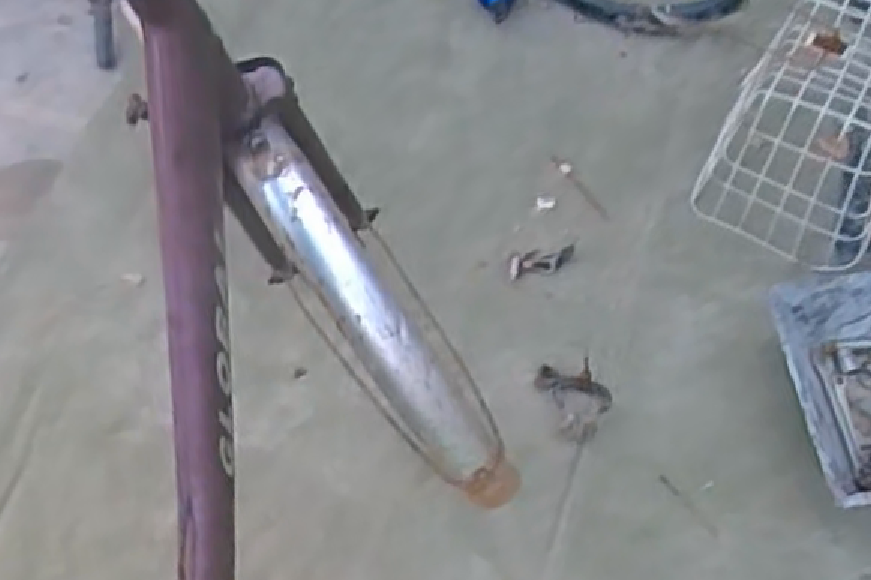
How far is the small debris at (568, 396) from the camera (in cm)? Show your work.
Endpoints: (542, 364), (586, 440)
Actual span: about 11.4 cm
Span in pixels = sqrt((586 - 542)^2 + (440 - 364)^2) = 88 px
Focal length: about 970 px
Depth = focal length * actual span / span in pixels = 970 * 11.4 / 88 = 125.7 cm
